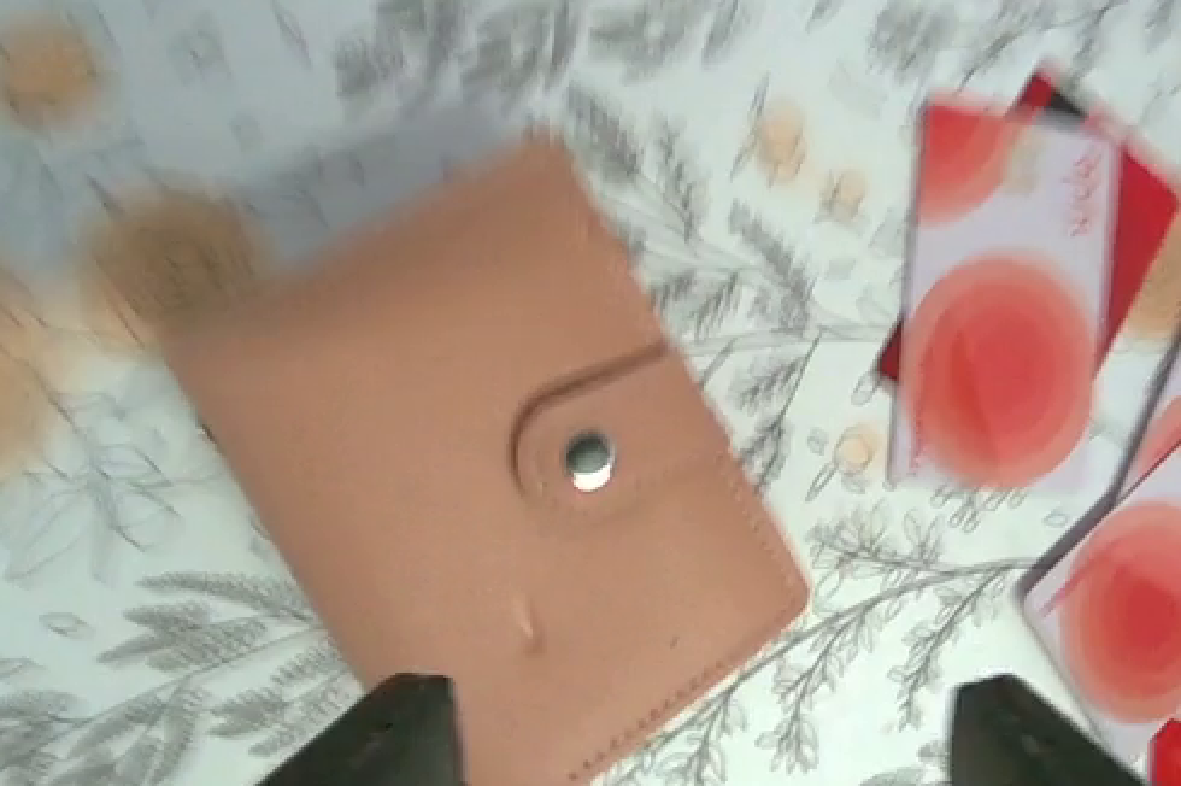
gripper aperture needed for the card holder near column 461, row 423 in metres?

Approx. 0.078 m.

hey which is further back, the card holder near column 461, row 423 or the red card near column 1148, row 201

The red card.

Tell me how far into the scene the red blot near column 1001, row 343 sits, measured from the camera. (Unit: metres)

Approx. 0.241 m.

Work out how far the card holder near column 461, row 423 is from the red blot near column 1001, row 343. (Unit: metres)

Approx. 0.127 m.

